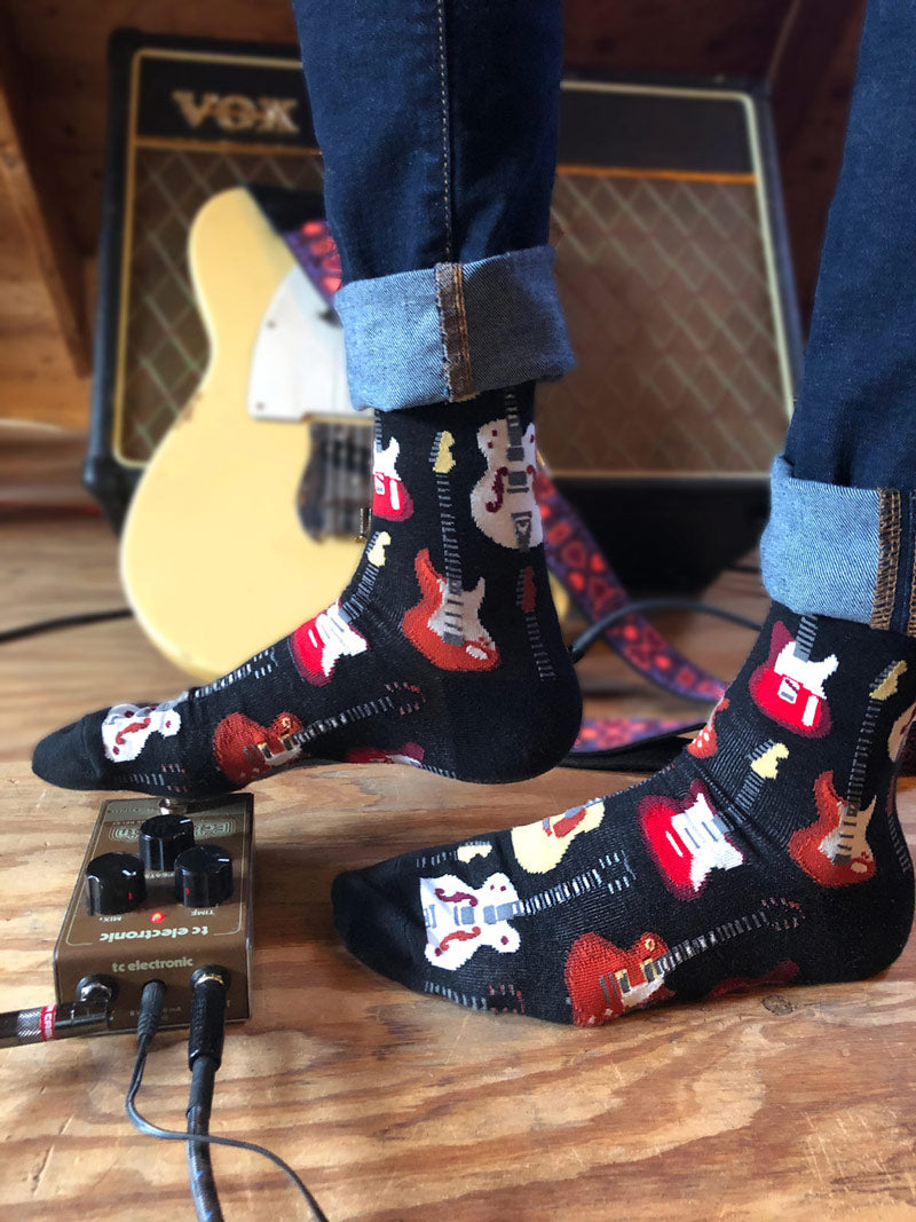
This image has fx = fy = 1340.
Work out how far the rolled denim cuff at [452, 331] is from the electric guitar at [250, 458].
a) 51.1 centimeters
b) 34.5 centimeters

a

